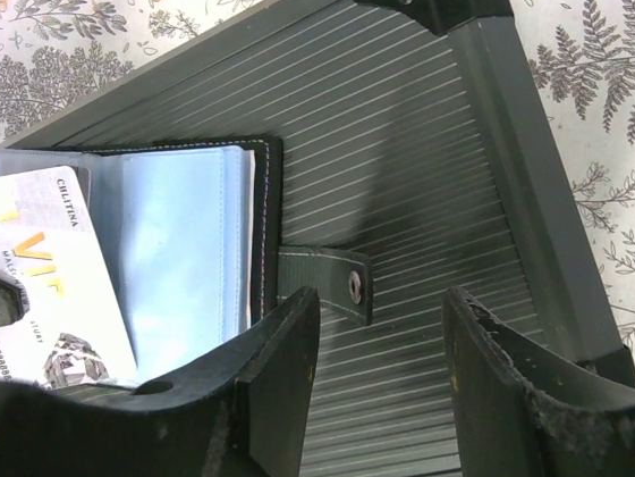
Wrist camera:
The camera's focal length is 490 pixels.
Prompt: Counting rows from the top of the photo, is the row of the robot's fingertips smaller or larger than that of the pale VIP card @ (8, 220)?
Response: larger

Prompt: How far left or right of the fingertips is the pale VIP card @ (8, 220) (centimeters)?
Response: left by 13.9

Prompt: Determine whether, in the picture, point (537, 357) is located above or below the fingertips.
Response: below

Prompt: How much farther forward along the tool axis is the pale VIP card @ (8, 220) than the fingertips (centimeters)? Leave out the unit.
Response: 3.9

